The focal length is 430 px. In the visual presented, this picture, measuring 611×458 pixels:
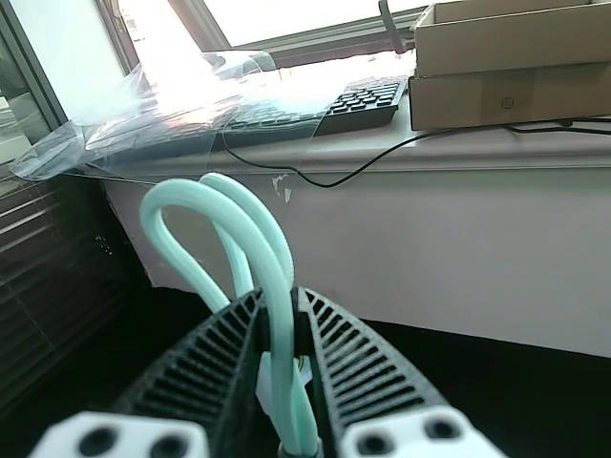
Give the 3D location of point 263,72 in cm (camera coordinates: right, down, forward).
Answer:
(-5.7, -21.5, 61.8)

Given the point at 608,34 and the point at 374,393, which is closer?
the point at 374,393

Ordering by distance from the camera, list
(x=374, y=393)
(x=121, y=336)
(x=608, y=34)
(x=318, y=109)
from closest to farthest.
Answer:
(x=374, y=393)
(x=608, y=34)
(x=318, y=109)
(x=121, y=336)

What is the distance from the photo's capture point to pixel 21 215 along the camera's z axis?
602 millimetres

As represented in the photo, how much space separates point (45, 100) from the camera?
0.592 meters

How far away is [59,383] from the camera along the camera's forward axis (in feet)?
2.097

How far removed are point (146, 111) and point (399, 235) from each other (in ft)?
1.225

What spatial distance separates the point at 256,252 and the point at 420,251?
14.96 inches

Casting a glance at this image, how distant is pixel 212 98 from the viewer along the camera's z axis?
1.886 feet

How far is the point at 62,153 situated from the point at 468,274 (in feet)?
1.631

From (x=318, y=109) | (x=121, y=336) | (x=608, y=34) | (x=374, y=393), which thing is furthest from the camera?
(x=121, y=336)

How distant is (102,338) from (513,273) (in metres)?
0.611

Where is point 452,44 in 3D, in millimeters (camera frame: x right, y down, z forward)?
(118, -141, 343)

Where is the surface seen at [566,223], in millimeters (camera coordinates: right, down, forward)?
(235, 1, 388)

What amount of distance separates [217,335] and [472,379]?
1.566ft

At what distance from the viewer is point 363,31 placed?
74.1 centimetres

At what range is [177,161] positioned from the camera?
50.2cm

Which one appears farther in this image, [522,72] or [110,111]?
[110,111]

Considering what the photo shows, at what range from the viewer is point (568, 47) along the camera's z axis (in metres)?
0.328

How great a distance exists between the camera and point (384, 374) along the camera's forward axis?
9.3 cm

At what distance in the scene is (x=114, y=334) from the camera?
70.2cm

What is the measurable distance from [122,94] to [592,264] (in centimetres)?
62.9

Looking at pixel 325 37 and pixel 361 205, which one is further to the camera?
pixel 325 37
